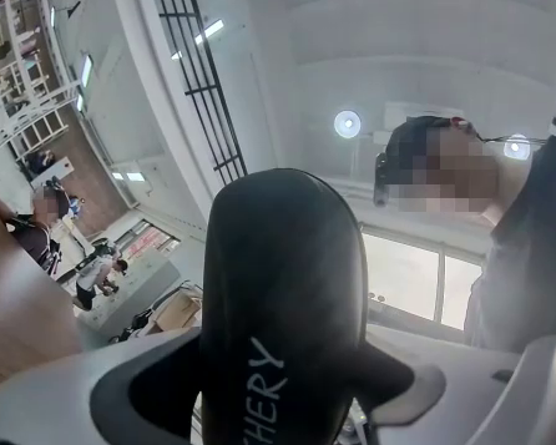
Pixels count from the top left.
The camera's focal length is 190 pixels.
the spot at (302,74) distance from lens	11.4 feet
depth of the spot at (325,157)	14.9 feet
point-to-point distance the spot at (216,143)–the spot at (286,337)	11.3 feet
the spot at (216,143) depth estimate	10.0 feet
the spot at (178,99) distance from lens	6.9 feet
